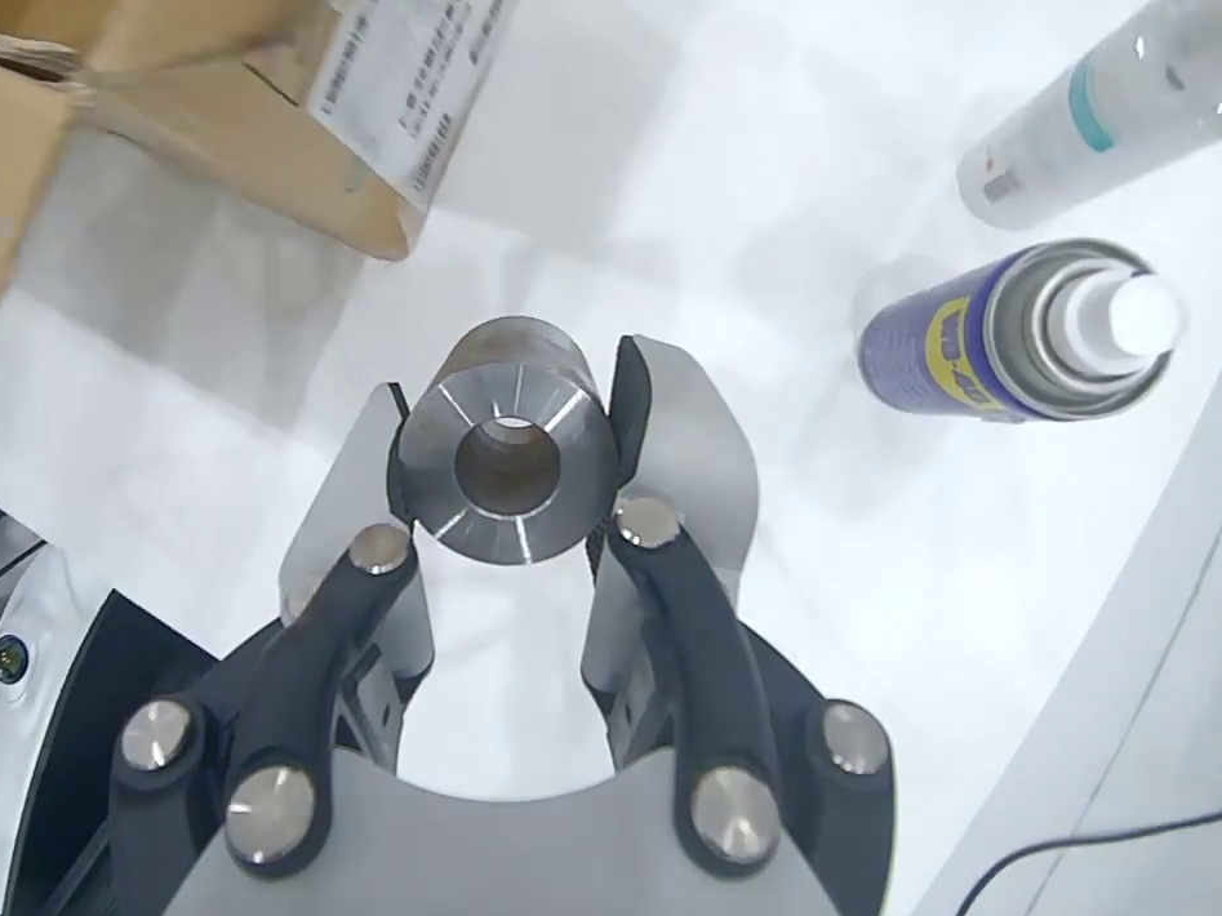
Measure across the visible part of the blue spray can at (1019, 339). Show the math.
Real size ≈ 4.0 cm
Opposite edges: (1007, 256), (1031, 421)
Size in the image = √((1031 - 1007)² + (421 - 256)²) = 167 px
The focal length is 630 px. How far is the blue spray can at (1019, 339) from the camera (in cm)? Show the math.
Depth = focal length · real size / size in the image = 630 · 4.0 / 167 = 15.1 cm
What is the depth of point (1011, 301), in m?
0.14
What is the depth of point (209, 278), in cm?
29.7
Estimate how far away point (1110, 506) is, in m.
0.21
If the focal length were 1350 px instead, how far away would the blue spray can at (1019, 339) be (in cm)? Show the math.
Depth = focal length · real size / size in the image = 1350 · 4.0 / 167 = 32.3 cm
